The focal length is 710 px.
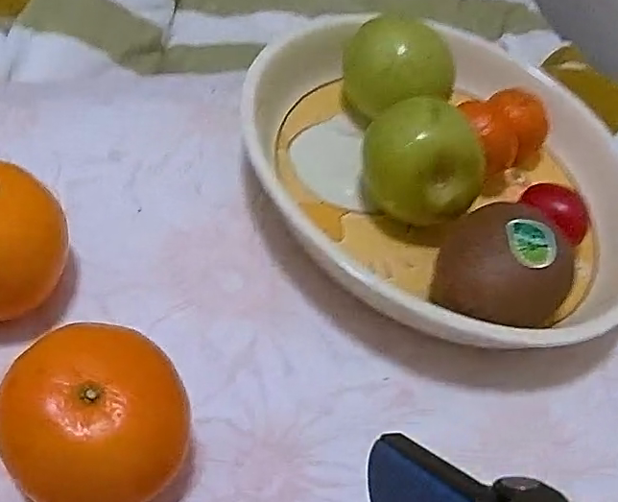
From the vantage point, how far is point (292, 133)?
33.3 cm

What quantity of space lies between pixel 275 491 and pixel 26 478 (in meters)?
0.084

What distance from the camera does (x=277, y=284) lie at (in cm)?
28.5

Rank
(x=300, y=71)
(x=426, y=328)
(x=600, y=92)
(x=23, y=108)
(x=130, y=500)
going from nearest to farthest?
(x=130, y=500) → (x=426, y=328) → (x=23, y=108) → (x=300, y=71) → (x=600, y=92)

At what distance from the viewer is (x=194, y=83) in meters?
0.362

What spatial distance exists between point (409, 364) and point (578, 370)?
0.272 ft

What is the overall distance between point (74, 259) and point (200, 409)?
0.079 m

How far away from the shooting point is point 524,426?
0.887 ft

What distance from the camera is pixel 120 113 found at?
32.7 cm

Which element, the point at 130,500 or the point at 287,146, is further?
the point at 287,146

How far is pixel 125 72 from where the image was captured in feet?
2.023

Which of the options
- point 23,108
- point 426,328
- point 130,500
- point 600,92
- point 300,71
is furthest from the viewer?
point 600,92

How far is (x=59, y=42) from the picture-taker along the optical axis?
1.885 ft

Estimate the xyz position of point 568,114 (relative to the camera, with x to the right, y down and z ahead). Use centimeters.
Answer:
(14.4, -7.3, 36.9)

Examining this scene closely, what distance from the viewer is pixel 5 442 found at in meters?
0.186

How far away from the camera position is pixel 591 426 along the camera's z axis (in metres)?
0.279

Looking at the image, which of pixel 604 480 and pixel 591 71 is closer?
pixel 604 480

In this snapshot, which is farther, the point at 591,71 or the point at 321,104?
the point at 591,71

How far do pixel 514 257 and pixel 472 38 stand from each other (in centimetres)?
17.1

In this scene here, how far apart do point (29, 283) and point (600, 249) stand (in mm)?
262

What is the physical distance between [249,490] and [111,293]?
0.298ft

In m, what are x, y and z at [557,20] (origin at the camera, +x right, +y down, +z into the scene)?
(0.425, -0.372, 1.098)

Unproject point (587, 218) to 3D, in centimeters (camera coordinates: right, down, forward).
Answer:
(13.4, -1.6, 32.3)
